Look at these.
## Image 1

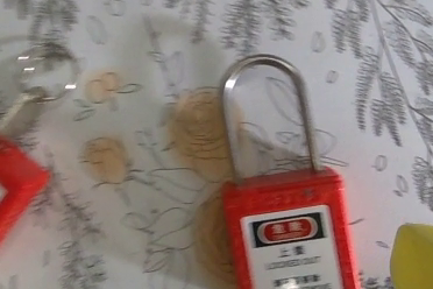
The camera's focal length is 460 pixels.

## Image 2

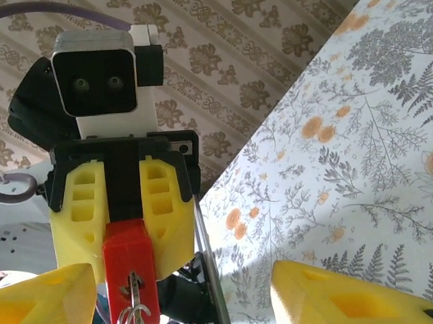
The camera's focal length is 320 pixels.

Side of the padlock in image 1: right.
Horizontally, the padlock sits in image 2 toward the left.
